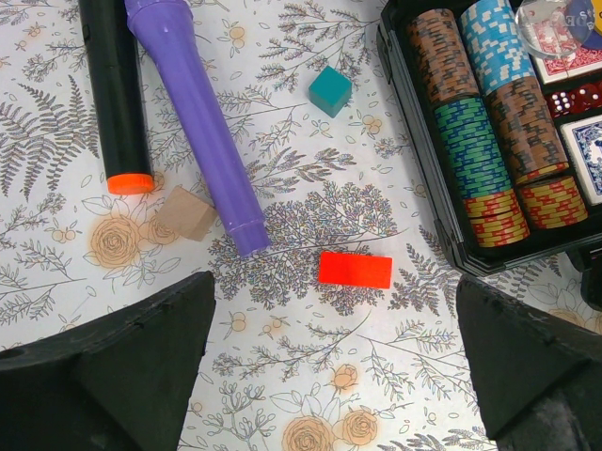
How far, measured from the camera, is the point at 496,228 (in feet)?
0.89

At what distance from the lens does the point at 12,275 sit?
1.135 ft

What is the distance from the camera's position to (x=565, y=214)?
26.6cm

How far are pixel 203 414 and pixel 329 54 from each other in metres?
0.31

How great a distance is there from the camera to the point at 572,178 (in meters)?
0.27

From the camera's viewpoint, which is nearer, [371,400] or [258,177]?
[371,400]

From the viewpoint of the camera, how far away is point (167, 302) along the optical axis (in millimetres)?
113

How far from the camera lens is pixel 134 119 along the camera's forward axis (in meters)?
0.33

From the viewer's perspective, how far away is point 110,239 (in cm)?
34.2

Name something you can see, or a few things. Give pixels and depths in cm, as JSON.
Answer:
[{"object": "teal block", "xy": [329, 90], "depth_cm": 31.6}, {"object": "purple tube", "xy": [196, 122], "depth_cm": 31.5}, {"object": "red block", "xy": [355, 270], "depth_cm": 30.5}]

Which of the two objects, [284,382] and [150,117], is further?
[150,117]

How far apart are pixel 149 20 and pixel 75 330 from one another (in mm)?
290

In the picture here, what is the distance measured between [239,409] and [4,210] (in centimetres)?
25.2

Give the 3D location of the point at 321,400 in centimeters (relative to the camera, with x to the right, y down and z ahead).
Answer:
(1.6, 13.6, 31.2)

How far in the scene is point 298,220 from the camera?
1.082 ft

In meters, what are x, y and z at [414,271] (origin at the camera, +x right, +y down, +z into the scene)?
(0.091, 0.037, 0.317)

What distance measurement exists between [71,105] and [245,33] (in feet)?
0.53

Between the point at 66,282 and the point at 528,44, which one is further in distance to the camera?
the point at 66,282
